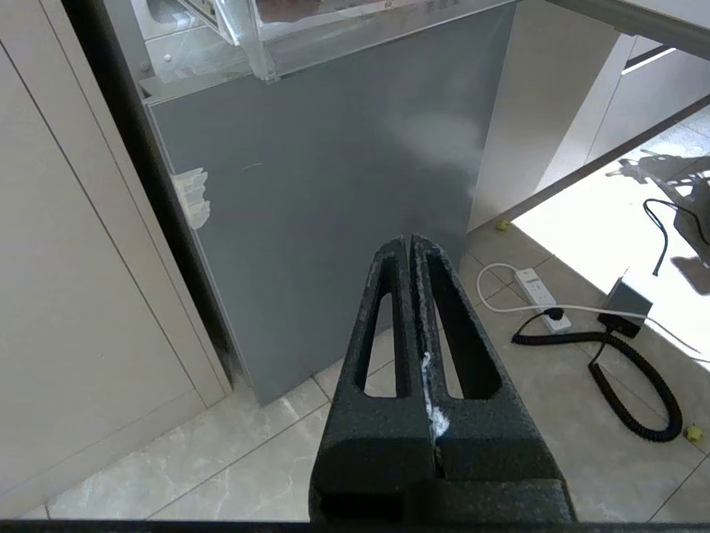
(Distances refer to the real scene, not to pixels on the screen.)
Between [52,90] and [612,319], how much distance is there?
1.26m

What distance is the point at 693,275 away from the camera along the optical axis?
1.33 m

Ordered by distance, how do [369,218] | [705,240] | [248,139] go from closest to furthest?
[248,139]
[369,218]
[705,240]

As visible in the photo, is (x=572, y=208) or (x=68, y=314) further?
(x=572, y=208)

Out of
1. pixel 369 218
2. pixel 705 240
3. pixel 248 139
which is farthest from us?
pixel 705 240

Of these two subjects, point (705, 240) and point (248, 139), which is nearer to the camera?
point (248, 139)

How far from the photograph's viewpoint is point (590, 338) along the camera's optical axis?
3.945ft

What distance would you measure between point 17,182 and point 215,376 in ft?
1.94

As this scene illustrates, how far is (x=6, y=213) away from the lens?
595 millimetres

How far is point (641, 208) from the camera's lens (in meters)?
1.53

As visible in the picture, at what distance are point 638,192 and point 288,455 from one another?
137.6 centimetres

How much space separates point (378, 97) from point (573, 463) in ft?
2.75

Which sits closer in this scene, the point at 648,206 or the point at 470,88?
the point at 470,88

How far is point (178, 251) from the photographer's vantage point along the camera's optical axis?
81.9cm

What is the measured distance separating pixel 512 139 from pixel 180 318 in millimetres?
886

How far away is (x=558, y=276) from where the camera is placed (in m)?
1.35

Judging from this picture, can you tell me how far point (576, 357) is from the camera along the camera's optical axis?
1.18m

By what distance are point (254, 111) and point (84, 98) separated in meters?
0.19

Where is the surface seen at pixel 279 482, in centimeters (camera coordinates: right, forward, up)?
(-16.1, 101.2, -45.3)

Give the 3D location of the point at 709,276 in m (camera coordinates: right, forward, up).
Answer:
(0.994, 1.327, -0.028)

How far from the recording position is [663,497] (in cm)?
94.5

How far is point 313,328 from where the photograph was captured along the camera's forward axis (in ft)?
3.35

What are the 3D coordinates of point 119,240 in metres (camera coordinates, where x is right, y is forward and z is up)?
(-0.346, 0.712, 0.039)
